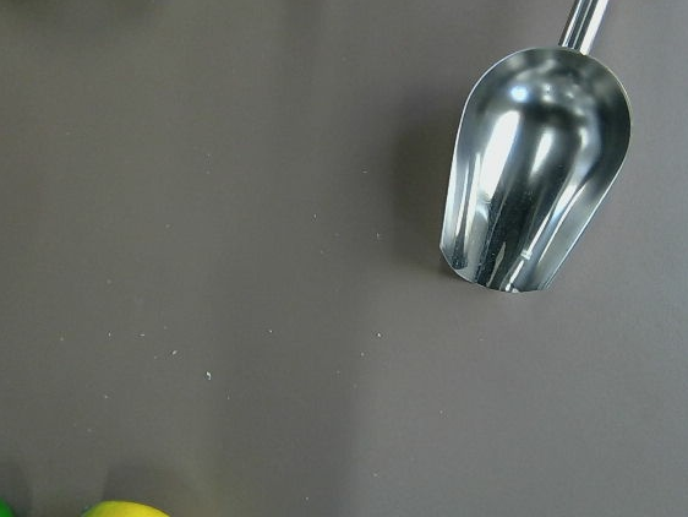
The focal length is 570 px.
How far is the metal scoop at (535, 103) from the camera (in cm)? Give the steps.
Actual size ≈ 9.0 cm
Opposite edges: (471, 90), (630, 122)
Size in the image = √((630 - 471)² + (122 - 90)²) = 162 px
Depth = focal length · actual size / size in the image = 570 · 9.0 / 162 = 31.7 cm
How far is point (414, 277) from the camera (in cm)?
36.0
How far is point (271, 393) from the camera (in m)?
0.36
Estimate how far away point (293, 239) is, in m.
0.37
